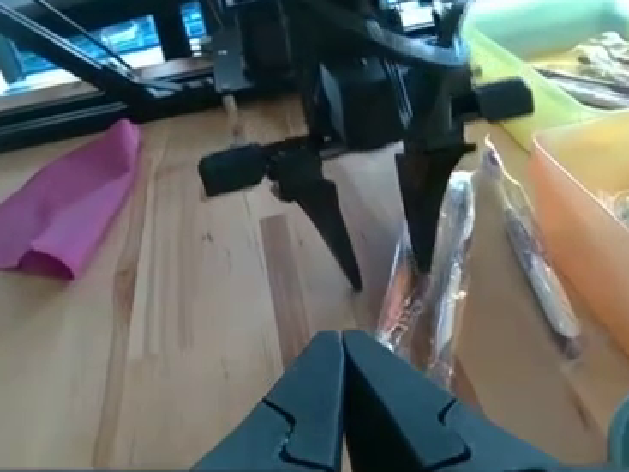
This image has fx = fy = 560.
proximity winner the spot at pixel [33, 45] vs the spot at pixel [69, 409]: the spot at pixel [69, 409]
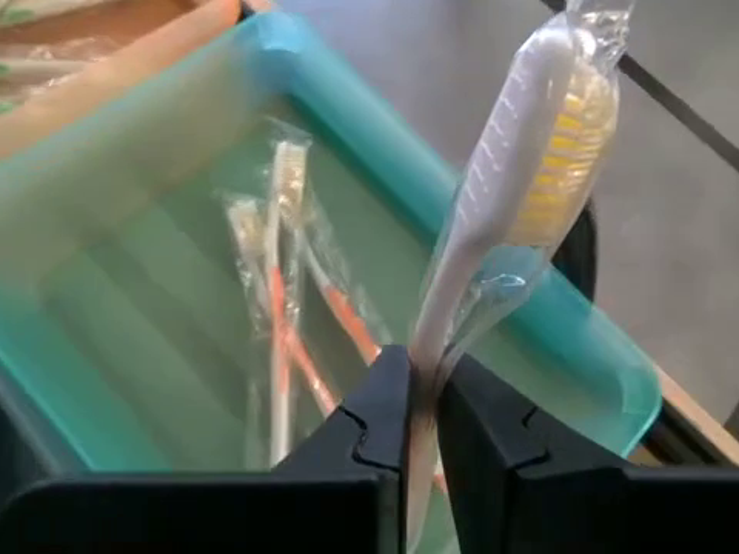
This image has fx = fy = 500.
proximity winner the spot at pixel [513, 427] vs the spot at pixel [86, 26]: the spot at pixel [513, 427]
